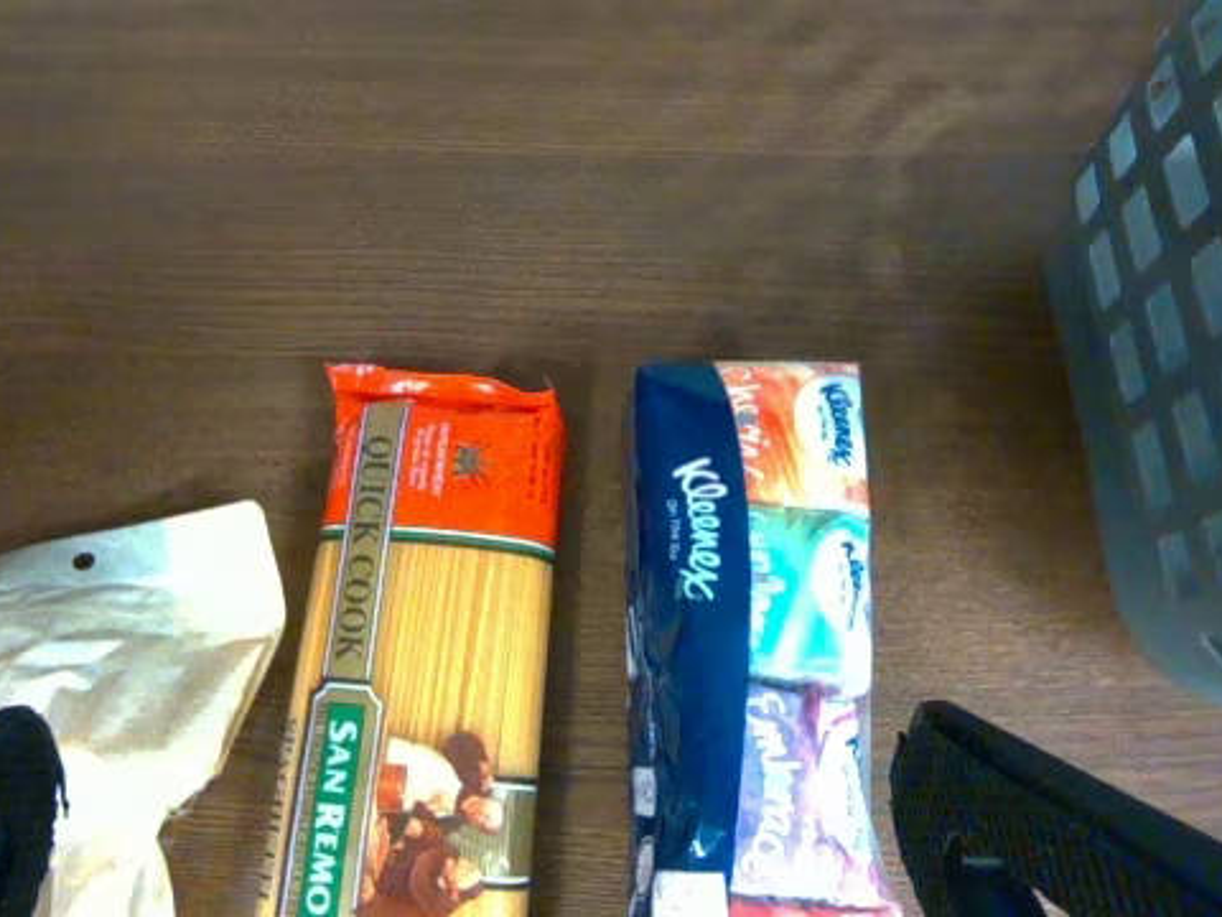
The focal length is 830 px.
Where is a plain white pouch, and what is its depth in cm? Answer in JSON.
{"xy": [110, 627], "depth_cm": 28.9}
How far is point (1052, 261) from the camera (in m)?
0.334
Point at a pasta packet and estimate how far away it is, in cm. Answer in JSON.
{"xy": [406, 793], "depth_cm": 25.4}
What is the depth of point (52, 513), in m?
0.333
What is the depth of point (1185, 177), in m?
0.242
